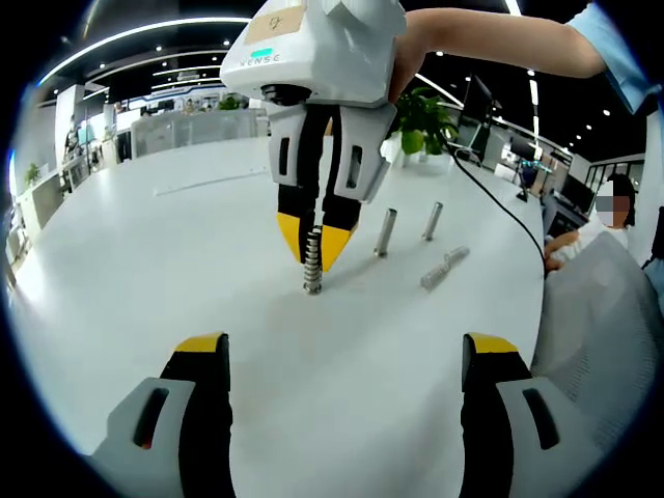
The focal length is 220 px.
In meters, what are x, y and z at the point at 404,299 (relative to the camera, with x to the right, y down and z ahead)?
(0.063, 0.056, 0.208)

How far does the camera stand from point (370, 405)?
11.8 cm

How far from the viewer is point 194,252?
0.713 feet

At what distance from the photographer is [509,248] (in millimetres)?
342

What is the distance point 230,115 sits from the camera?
858 mm

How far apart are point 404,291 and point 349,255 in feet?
0.25

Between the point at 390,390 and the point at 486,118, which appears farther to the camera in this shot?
the point at 486,118

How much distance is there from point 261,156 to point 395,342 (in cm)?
64.1

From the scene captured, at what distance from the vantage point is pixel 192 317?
0.491ft

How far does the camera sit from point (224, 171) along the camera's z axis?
1.517 feet

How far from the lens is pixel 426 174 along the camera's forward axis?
708mm

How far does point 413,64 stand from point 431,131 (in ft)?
2.03

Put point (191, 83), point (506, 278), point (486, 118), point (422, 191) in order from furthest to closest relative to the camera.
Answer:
1. point (191, 83)
2. point (486, 118)
3. point (422, 191)
4. point (506, 278)

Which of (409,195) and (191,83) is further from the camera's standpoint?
(191,83)

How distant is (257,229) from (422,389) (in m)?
0.26

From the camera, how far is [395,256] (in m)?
0.27

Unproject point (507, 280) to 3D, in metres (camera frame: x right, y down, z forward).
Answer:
(0.247, 0.056, 0.252)

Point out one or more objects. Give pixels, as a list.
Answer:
- mesh chair (603, 333)
